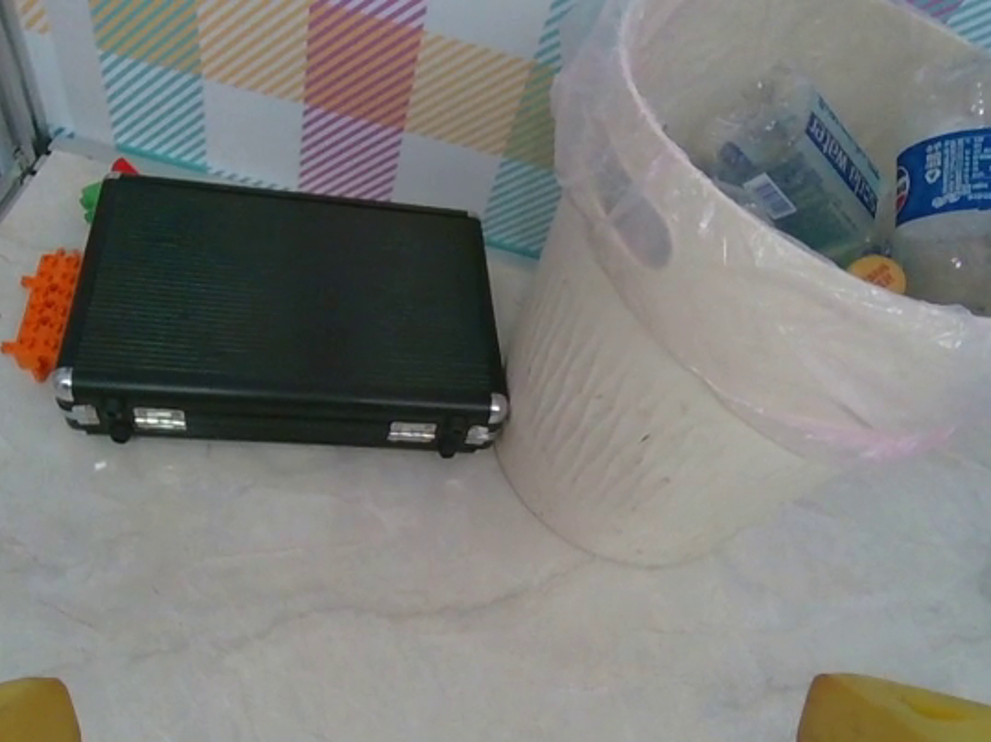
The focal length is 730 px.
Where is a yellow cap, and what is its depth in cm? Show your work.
Pixel: (874, 266)
Edge pixels: (856, 261), (904, 280)
Apparent size = √((904 − 856)² + (280 − 261)²) = 52 px
Real size ≈ 2.5 cm
Depth = focal length × real size / apparent size = 730 × 2.5 / 52 = 35.1 cm
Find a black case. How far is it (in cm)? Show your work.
Pixel: (240, 312)
Edge pixels: (74, 304), (497, 339)
Apparent size = √((497 − 74)² + (339 − 304)²) = 424 px
Real size ≈ 29.1 cm
Depth = focal length × real size / apparent size = 730 × 29.1 / 424 = 50.1 cm
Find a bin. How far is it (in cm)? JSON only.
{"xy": [702, 369], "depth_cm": 33.5}
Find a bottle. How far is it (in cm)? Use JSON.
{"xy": [964, 234], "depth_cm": 36.9}
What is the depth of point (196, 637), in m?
0.445
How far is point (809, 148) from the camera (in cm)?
38.0
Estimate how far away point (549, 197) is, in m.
0.651
